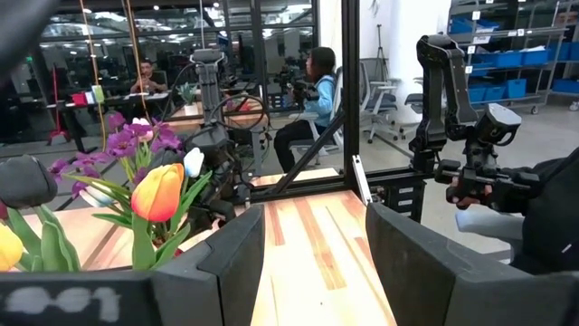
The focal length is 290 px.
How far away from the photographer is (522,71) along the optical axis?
14.873 feet

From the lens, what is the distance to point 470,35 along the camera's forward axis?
4.13m

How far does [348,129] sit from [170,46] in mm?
4197

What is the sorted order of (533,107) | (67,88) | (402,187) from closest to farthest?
(402,187) → (67,88) → (533,107)

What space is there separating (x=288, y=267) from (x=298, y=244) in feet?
0.25

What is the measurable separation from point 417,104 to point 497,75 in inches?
67.55

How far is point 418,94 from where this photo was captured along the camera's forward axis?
3.96 meters

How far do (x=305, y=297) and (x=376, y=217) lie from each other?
0.46 m

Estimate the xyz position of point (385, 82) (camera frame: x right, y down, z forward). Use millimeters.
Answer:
(1344, -1180, 4157)

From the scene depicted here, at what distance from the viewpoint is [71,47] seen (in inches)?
157.74

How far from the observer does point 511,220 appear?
0.59 m

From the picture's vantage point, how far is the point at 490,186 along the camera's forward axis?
1.964 feet

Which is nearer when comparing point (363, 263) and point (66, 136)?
point (363, 263)

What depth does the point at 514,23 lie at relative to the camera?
4319 millimetres

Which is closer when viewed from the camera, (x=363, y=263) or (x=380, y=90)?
(x=363, y=263)

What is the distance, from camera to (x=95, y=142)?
4.27 m

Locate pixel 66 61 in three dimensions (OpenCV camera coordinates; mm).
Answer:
(-3137, -1460, 4041)
